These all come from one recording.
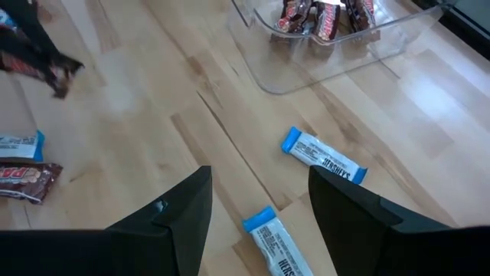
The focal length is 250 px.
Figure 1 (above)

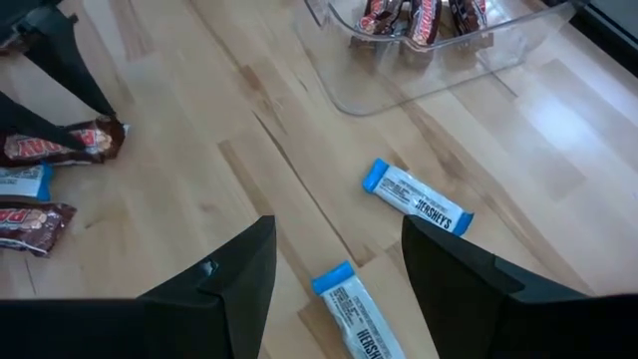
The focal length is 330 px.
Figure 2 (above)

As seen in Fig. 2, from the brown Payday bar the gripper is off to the right.
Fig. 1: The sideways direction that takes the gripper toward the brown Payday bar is left.
